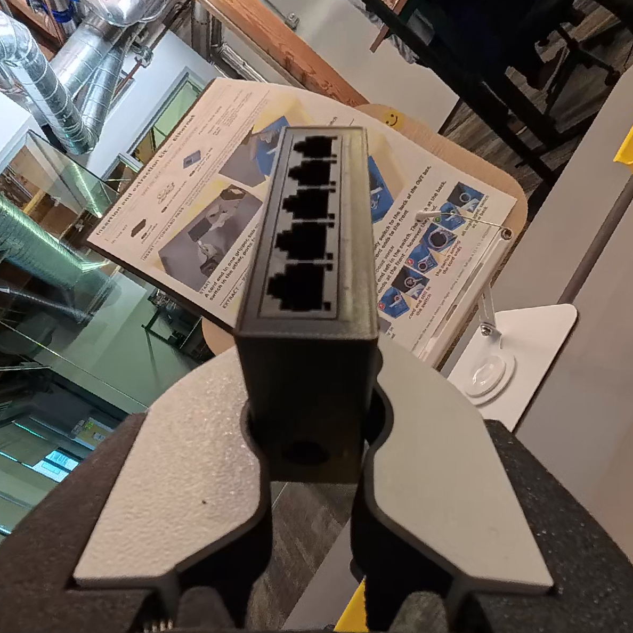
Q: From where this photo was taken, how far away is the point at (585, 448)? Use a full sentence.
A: In this image, the depth of the point at (585, 448) is roughly 37.3 cm.
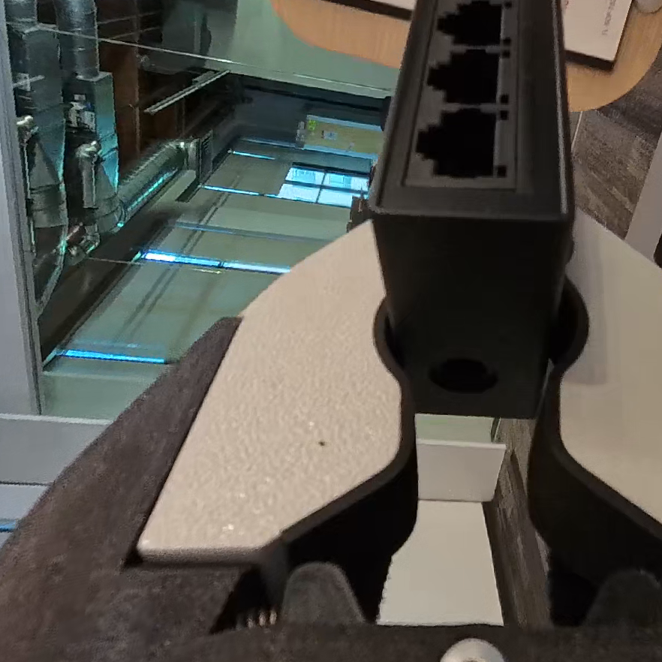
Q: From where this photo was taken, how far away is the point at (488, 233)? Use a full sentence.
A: In this image, the depth of the point at (488, 233) is roughly 6.7 cm.
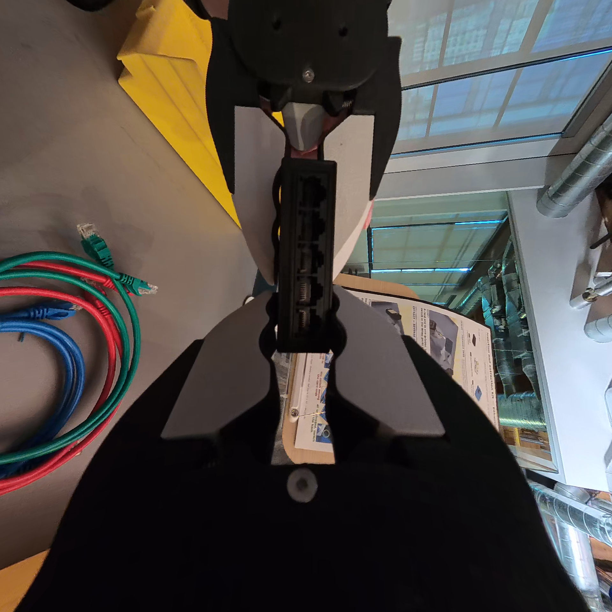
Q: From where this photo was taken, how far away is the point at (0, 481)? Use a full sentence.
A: In this image, the depth of the point at (0, 481) is roughly 16.9 cm.
